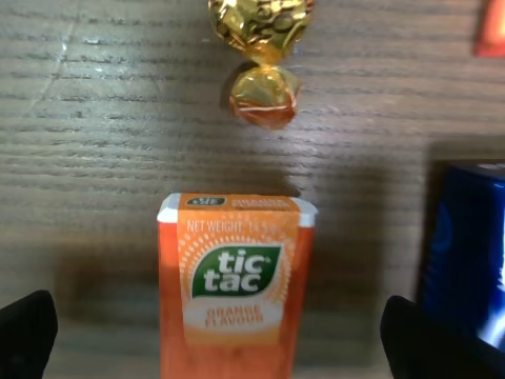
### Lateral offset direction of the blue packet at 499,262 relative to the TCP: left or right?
right

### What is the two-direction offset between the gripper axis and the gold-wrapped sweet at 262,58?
right by 1.1 cm / up by 6.7 cm

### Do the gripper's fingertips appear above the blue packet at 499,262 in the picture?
no

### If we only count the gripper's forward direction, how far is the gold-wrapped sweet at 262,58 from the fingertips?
1.4 cm

